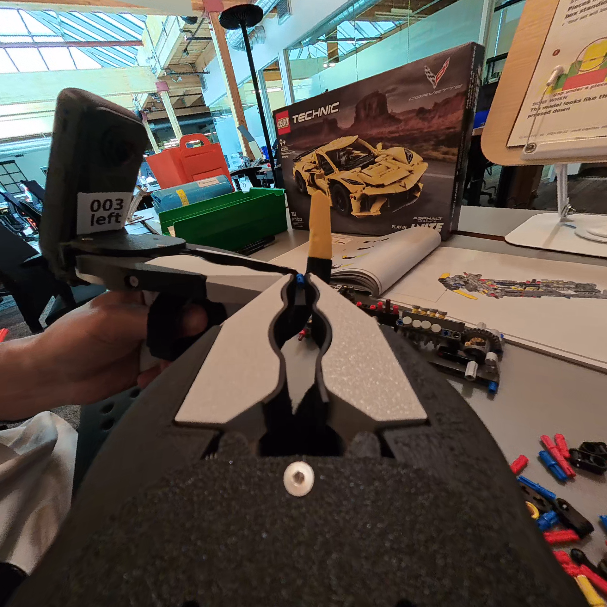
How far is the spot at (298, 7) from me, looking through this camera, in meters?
About 4.209 meters
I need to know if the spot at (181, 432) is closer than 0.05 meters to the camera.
No
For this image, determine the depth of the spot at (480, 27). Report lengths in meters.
About 2.799 meters
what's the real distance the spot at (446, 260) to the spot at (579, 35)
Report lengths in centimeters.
About 28.5 centimeters
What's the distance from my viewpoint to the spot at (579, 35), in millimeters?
About 298 millimeters
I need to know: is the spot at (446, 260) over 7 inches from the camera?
Yes
